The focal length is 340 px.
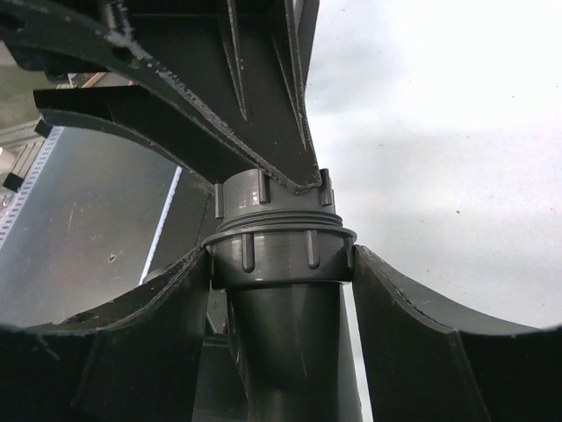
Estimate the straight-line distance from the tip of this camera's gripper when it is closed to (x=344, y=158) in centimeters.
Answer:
23.8

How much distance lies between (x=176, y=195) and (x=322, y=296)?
34.8 cm

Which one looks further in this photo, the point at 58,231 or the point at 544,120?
the point at 58,231

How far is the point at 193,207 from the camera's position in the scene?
41.5 centimetres

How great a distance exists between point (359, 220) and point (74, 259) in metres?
0.39

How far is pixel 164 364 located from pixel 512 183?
30.4 cm

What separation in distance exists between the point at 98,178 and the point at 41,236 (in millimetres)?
125

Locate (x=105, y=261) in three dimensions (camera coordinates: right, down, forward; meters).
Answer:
(-0.230, 0.062, 0.439)

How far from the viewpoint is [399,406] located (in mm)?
89

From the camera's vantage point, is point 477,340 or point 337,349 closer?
point 477,340

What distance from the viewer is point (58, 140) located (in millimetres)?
656

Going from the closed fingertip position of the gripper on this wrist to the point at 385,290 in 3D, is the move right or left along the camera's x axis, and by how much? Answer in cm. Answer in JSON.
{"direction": "right", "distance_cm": 3.0}

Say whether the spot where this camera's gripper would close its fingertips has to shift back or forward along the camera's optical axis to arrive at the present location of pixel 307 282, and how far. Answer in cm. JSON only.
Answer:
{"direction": "back", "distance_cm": 2.0}

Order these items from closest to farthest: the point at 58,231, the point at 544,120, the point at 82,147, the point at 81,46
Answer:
the point at 81,46 → the point at 544,120 → the point at 58,231 → the point at 82,147

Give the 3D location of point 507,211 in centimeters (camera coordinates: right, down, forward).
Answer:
(18.1, -0.1, 27.7)

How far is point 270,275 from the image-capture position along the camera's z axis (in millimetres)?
125

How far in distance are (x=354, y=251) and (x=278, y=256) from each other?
0.112 feet

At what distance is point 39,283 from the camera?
1.555ft

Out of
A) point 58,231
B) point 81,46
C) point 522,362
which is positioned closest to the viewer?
point 522,362

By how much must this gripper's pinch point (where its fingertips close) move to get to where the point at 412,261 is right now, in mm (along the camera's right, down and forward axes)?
(109, 24, 139)

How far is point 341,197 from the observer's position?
346mm

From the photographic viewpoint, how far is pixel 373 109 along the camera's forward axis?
1.245 feet

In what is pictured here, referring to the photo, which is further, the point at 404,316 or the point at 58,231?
the point at 58,231

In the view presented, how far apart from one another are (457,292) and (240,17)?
0.797ft

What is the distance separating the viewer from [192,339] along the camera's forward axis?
11.2 centimetres

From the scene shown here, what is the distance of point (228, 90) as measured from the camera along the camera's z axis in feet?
0.43

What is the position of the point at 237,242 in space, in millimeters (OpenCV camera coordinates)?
(-18, 11, 131)
